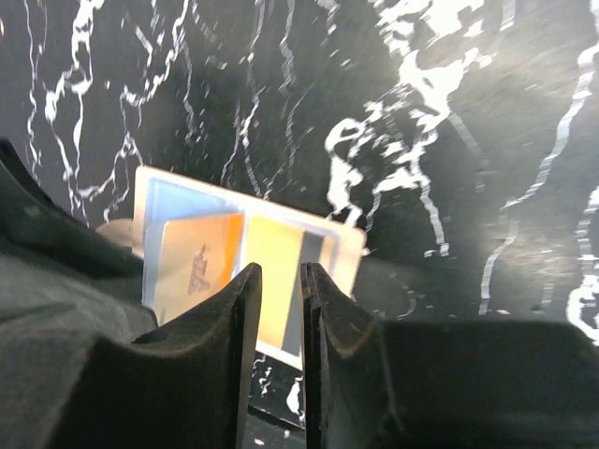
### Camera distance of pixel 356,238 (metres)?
Roughly 0.209 m.

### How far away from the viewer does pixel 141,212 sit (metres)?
The camera is 0.257 m from pixel 141,212.

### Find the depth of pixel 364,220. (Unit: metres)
Somewhere near 0.208 m.

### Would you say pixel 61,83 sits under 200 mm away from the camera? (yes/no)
no

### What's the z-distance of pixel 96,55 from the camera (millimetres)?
238 mm or so.

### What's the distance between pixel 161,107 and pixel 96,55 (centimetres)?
About 5.8 cm apart.

